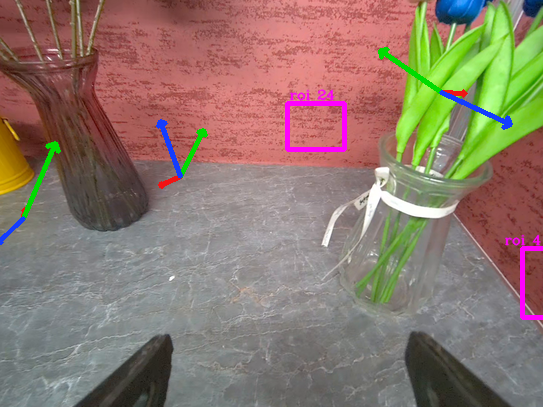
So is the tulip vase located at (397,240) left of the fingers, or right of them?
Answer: right
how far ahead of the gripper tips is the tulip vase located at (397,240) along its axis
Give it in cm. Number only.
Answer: 14.2
